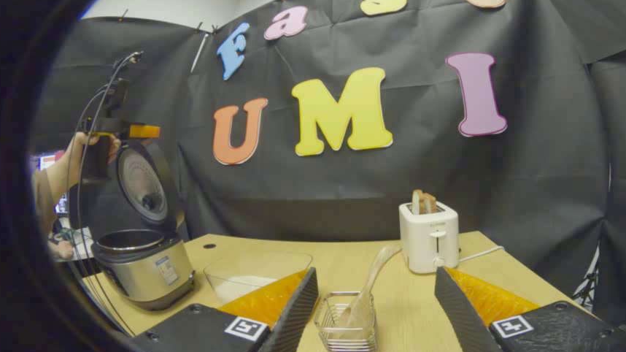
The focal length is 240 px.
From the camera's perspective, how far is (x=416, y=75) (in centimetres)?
64.9

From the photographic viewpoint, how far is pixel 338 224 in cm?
82.2

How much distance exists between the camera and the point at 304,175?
34.21 inches

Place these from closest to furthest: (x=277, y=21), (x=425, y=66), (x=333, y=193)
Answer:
1. (x=425, y=66)
2. (x=333, y=193)
3. (x=277, y=21)

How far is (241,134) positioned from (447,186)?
0.861 m

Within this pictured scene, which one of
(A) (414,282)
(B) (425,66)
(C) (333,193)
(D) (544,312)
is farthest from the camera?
(C) (333,193)

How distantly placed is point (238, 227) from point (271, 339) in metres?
1.047

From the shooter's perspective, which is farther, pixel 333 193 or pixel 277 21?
pixel 277 21

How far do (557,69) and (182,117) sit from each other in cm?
168.6

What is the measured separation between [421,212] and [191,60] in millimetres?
1519

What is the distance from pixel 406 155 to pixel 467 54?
0.431m

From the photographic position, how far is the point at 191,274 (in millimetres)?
492

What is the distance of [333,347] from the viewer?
24.9 centimetres

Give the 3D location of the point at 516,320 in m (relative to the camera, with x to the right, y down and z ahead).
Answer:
(0.069, 0.061, 0.047)

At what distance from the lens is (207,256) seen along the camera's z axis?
0.776m

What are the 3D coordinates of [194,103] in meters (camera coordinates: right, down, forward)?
(-0.683, -0.448, 1.168)

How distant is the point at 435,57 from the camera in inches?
24.01

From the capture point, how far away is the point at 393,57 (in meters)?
0.687

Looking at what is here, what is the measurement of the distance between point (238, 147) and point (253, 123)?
0.136 meters

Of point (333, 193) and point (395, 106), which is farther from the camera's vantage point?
point (333, 193)

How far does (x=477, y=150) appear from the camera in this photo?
580mm

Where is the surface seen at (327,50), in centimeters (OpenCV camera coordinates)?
(2.9, -54.9, 82.1)

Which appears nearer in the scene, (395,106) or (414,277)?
(414,277)
